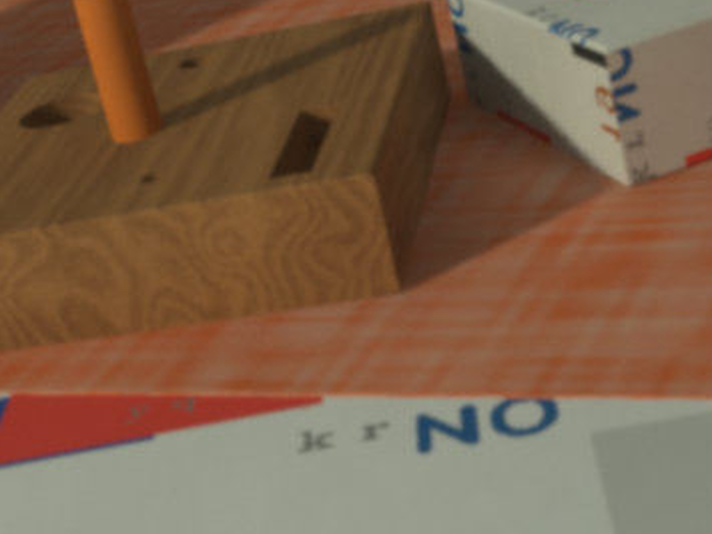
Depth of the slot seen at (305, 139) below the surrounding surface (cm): 0.7 cm
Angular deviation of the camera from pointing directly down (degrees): 68°
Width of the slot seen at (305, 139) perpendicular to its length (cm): 0.7 cm
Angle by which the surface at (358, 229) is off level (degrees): 90°
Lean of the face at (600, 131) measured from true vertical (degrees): 0°
